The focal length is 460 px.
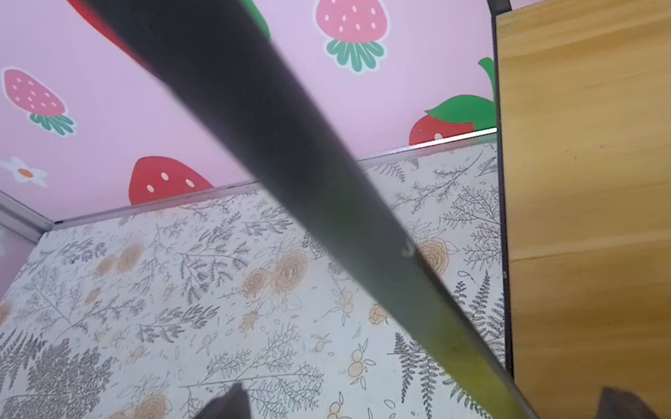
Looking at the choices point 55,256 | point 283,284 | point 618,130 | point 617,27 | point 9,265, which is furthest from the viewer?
point 9,265

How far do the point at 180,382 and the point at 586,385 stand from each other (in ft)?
1.361

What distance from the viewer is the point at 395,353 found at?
37.0cm

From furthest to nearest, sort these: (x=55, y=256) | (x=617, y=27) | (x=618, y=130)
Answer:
(x=55, y=256) → (x=617, y=27) → (x=618, y=130)

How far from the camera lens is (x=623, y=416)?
0.265ft

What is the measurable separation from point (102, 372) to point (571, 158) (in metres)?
0.525

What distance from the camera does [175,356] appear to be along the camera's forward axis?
501 millimetres

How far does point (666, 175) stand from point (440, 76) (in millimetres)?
294

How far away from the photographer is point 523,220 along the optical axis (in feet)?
0.574

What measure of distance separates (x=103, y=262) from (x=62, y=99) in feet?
0.648

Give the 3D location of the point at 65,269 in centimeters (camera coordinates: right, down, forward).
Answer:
(-35.0, 6.9, 70.5)

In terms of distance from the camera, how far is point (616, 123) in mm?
172

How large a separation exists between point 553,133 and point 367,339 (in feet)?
0.824

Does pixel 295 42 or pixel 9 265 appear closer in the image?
pixel 295 42

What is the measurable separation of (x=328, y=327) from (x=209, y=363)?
127mm

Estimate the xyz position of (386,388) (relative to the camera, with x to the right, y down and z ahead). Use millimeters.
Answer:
(42, 125, 360)

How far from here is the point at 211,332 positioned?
1.621 feet

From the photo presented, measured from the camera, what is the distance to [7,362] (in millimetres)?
648

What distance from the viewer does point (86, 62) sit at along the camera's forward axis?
527 mm

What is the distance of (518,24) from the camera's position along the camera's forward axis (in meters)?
0.225

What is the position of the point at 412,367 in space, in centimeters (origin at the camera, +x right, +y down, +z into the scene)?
(6.1, 11.0, 35.6)

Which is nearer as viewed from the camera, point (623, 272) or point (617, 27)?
point (623, 272)

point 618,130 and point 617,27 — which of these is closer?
point 618,130
